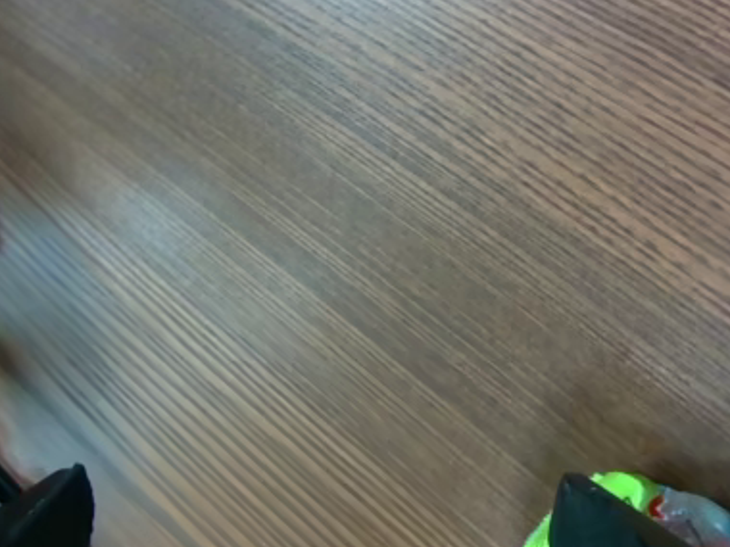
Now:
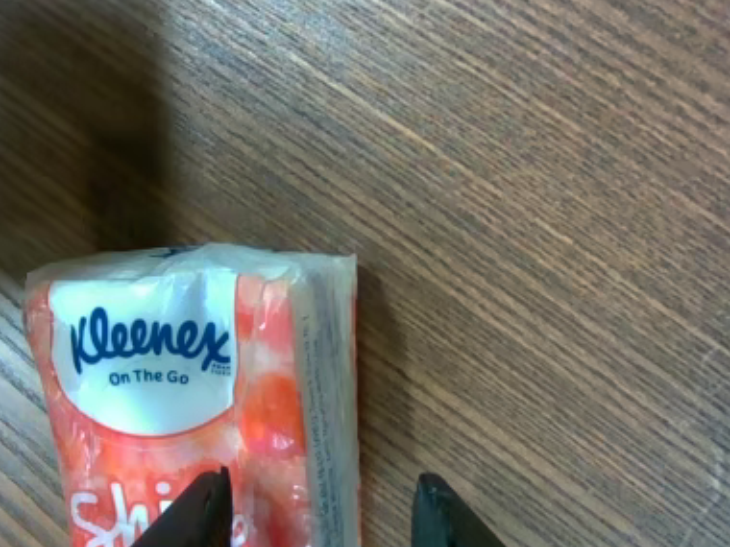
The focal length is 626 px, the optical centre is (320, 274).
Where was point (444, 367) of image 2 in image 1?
[150, 158]
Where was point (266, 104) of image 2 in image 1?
[81, 58]
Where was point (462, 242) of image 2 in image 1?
[145, 105]
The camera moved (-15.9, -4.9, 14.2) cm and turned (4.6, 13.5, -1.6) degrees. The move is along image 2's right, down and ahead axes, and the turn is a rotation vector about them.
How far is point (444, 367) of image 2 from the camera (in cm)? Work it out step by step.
In image 1: (150, 158)
Lens distortion: small
With the camera's turn undone = (150, 158) rotated by (-4.6, -13.5, 1.6) degrees = (-16, 193)
Disparity in x = -16 - 444 = -460 px
Pixels from centre = -16 - 320 = -336 px
Depth = (focal length * move right - pixels from centre * move ahead) / disparity = (626 * (-15.9) - (-336) * 14.2) / (-460) = (-9953.4 - (-4771.2)) / (-460) = -5182.2 / (-460) = 11.3 cm
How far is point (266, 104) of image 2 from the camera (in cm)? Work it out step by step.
In image 1: (81, 58)
Lens distortion: small
With the camera's turn undone = (81, 58) rotated by (-4.6, -13.5, 1.6) degrees = (-93, 80)
Disparity in x = -93 - 266 = -359 px
Pixels from centre = -93 - 320 = -413 px
Depth = (focal length * move right - pixels from centre * move ahead) / disparity = (626 * (-15.9) - (-413) * 14.2) / (-359) = (-9953.4 - (-5864.6)) / (-359) = -4088.8 / (-359) = 11.4 cm
